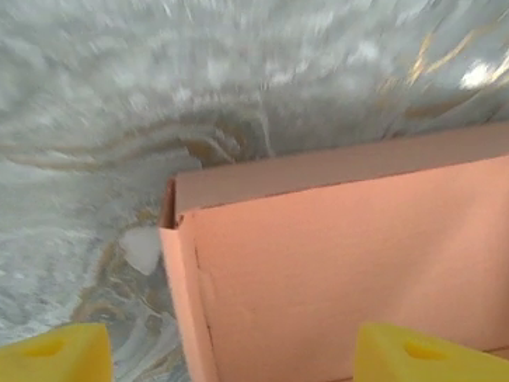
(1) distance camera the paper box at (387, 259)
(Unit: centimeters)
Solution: Its depth is about 21.1 centimeters.
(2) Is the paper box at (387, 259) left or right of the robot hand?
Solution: Should be right.
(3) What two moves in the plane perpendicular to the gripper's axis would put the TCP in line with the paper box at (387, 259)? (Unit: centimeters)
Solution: Shift 6.0 centimeters to the right and 5.8 centimeters down.
